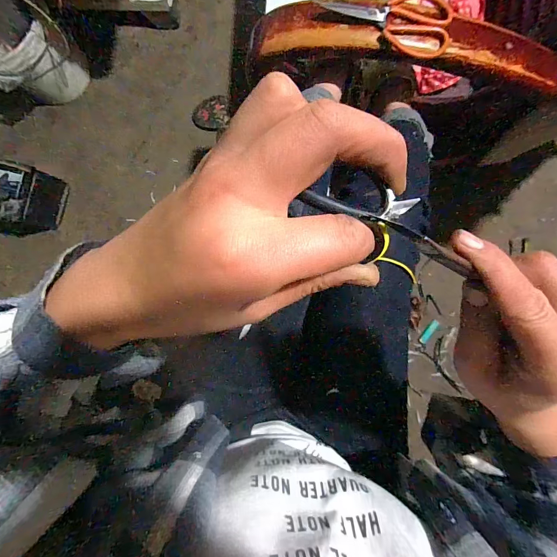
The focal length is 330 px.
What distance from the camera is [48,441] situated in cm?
19.2

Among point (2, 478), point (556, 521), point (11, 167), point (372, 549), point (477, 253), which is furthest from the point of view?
point (11, 167)

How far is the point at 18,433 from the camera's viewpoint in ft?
0.61

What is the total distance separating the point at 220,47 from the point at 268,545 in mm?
1239

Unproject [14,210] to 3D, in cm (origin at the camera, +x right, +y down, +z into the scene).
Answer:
(-73.9, -19.5, 92.6)

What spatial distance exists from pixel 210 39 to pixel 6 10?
1.791 feet

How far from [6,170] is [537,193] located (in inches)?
58.99

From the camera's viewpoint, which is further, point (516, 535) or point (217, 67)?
point (217, 67)

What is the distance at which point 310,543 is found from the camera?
21.4 cm

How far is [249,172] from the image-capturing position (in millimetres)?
108

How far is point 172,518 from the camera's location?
0.20m

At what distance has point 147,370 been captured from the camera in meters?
0.23

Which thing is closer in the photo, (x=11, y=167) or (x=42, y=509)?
(x=42, y=509)

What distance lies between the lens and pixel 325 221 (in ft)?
0.40

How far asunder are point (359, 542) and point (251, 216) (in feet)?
0.78

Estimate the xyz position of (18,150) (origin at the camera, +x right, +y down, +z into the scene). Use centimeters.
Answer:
(-90.6, -45.3, 113.6)

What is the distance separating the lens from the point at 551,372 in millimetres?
155

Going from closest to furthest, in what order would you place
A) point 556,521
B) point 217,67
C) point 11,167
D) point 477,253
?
point 477,253 → point 556,521 → point 11,167 → point 217,67

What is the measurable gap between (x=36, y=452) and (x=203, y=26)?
3.983 ft

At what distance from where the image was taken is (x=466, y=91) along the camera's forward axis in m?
0.68

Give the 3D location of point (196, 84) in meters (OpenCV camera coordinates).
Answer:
(-0.273, -0.649, 1.061)

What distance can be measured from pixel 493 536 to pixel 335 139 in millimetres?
286

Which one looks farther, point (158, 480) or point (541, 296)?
point (158, 480)
